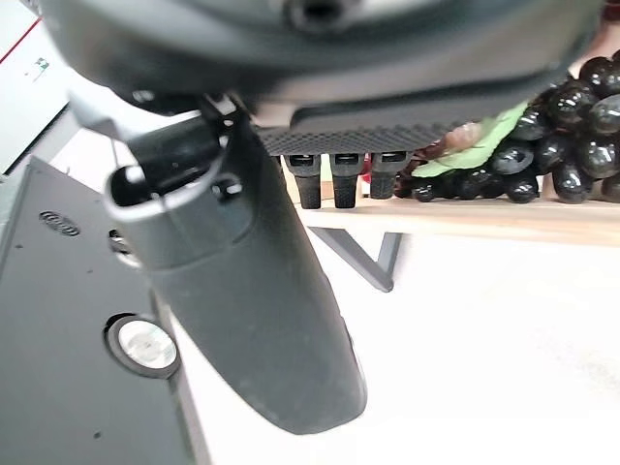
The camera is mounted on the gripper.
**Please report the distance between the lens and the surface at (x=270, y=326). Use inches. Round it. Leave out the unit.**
3

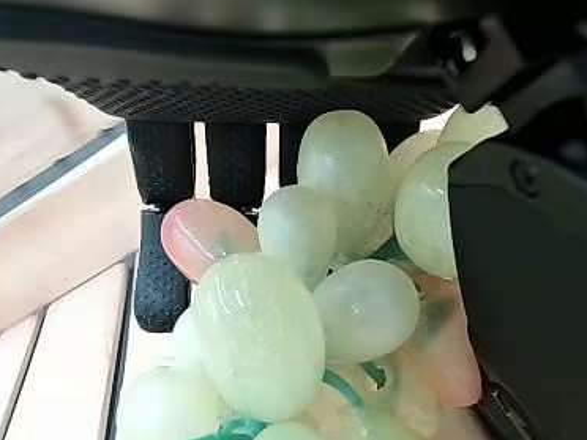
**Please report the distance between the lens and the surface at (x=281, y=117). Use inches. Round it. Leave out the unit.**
3

